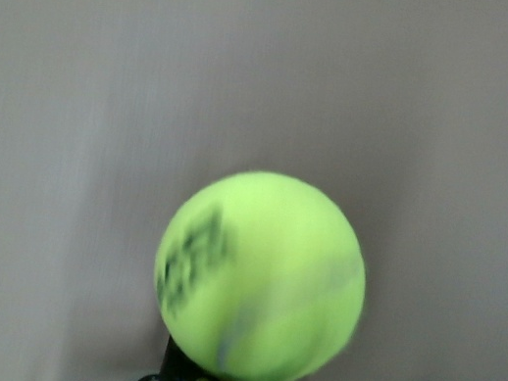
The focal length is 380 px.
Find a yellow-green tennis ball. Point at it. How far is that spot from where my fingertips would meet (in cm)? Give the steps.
Where the fingertips would meet: pixel (187, 353), depth ≈ 16.4 cm
Yellow-green tennis ball: pixel (261, 266), depth ≈ 10.9 cm
Forward = object depth - fingertip depth = 10.9 - 16.4 = -5.5 cm
Right of the fingertips ≈ 2.5 cm
Down from the fingertips ≈ -4.6 cm
Distance = √(forward² + right² + down²) = √((-5.5)² + 2.5² + (-4.6)²) = 7.6 cm
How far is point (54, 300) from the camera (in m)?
0.144
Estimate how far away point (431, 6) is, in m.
0.149
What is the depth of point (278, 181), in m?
0.120
